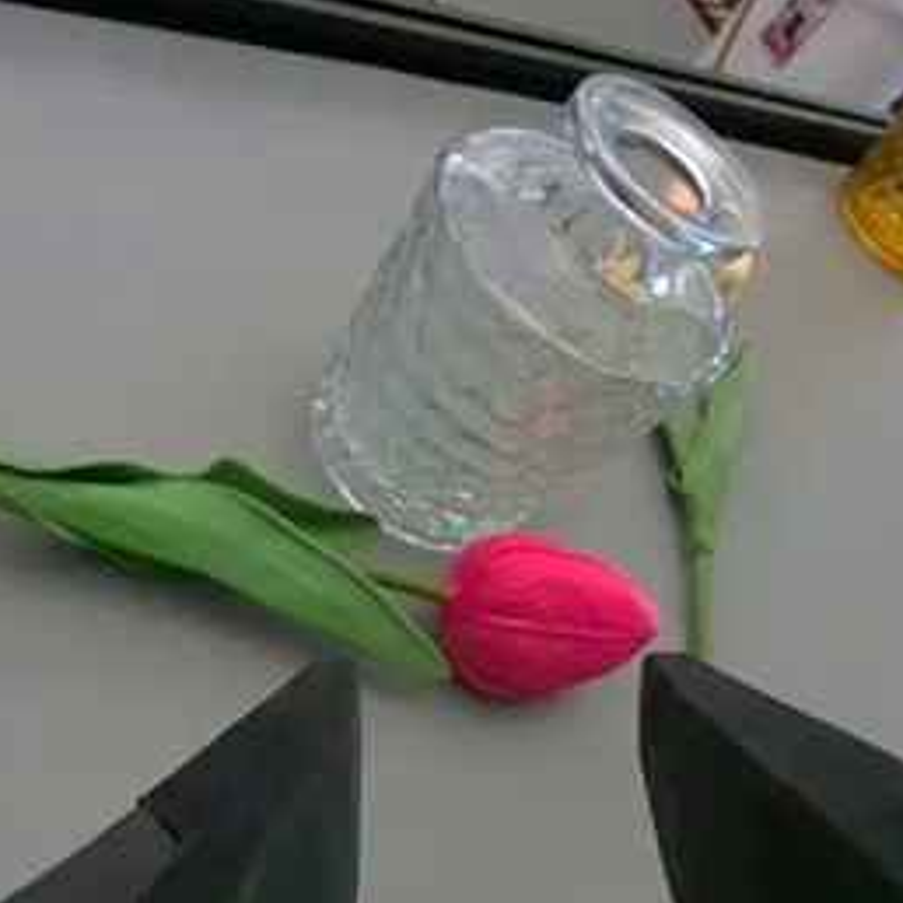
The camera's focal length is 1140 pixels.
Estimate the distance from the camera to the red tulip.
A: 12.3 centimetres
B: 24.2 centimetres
B
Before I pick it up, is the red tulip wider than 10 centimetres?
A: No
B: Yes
A
